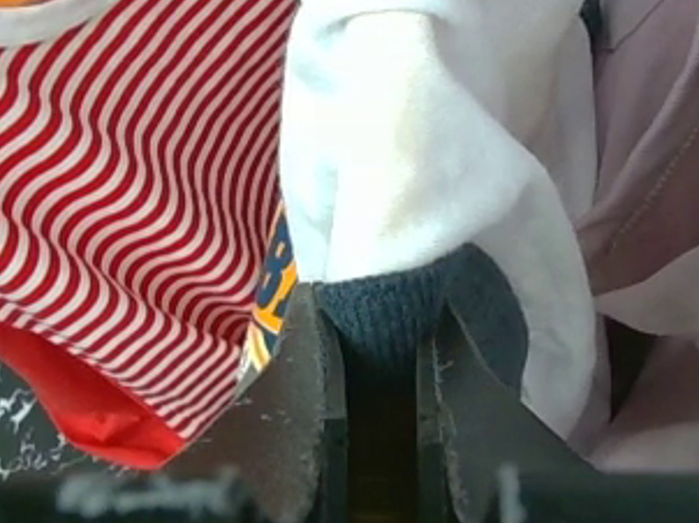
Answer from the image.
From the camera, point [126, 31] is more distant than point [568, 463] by 264 mm.
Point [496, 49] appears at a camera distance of 132 mm.
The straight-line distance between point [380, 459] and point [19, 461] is 562 mm.
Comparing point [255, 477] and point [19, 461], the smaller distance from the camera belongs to point [255, 477].
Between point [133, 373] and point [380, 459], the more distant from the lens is point [133, 373].
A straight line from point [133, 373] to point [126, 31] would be 147 mm long.
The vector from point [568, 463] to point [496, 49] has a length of 72 mm.
